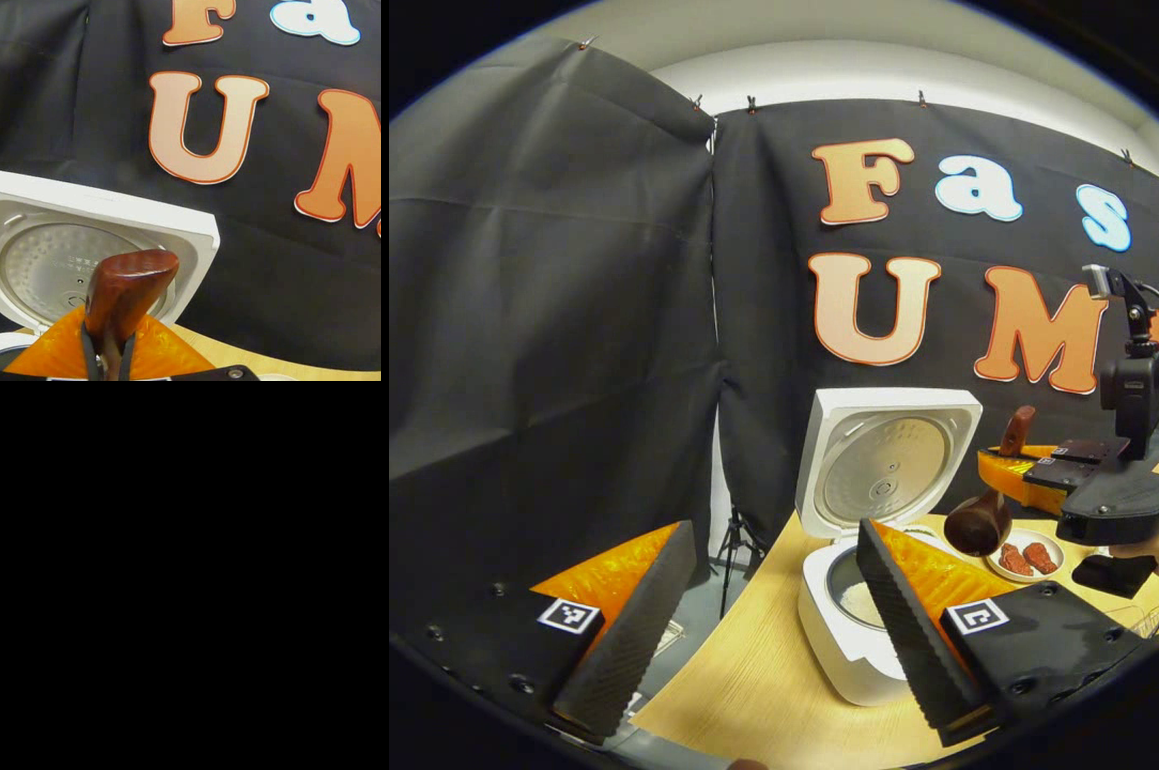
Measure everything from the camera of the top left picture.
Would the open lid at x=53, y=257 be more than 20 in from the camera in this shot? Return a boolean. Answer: False
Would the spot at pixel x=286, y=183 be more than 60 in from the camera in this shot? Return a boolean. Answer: False
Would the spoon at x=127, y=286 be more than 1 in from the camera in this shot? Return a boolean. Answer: True
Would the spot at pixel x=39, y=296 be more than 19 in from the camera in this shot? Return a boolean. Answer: False
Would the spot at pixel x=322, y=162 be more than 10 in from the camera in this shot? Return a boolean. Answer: True
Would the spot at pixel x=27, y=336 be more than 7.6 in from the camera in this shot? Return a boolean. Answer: True
